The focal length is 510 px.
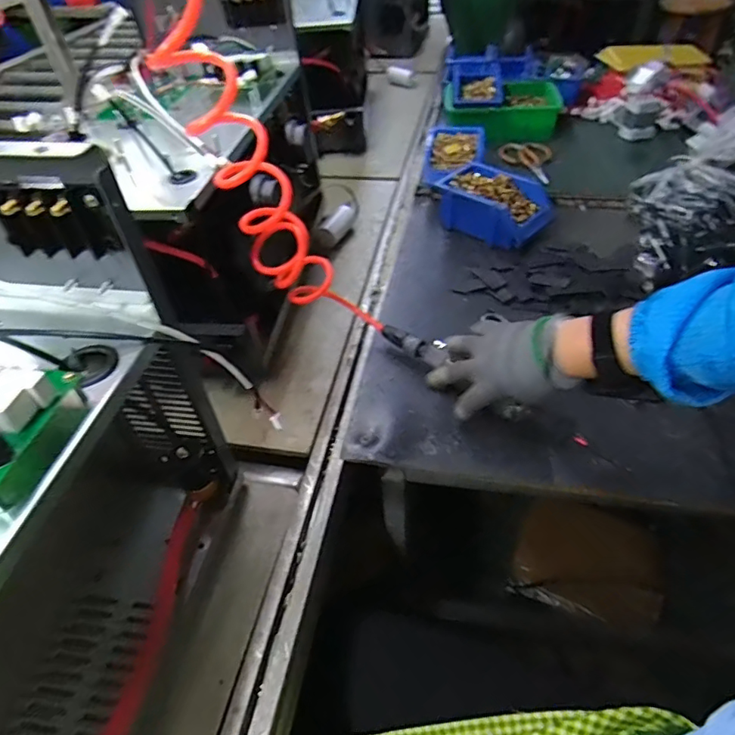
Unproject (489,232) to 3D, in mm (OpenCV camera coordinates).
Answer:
(202, -223, 852)

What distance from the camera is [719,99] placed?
1036 millimetres

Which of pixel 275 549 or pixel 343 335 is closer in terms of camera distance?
pixel 275 549

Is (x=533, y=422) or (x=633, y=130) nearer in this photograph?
(x=533, y=422)

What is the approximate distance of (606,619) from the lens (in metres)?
1.001

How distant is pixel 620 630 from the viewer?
99.4cm

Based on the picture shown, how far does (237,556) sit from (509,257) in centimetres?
60.1

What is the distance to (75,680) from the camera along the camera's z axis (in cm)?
44.9

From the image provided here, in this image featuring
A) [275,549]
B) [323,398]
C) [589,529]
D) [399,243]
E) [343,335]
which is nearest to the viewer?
[275,549]

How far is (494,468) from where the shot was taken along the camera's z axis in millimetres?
583

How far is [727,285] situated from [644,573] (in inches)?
30.67

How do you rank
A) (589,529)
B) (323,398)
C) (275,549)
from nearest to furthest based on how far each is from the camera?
(275,549)
(323,398)
(589,529)

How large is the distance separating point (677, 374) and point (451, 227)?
0.568 meters

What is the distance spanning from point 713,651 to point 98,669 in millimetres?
997

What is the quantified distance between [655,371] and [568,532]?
725 mm

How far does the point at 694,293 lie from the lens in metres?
0.400

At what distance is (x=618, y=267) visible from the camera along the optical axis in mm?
804

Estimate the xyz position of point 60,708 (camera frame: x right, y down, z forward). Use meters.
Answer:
(-0.259, 0.288, 0.435)

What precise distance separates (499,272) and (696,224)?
275 mm

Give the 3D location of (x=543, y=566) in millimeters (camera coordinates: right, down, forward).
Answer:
(359, 407, 1051)

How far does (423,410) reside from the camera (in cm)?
63.1

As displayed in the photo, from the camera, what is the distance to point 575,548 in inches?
40.35
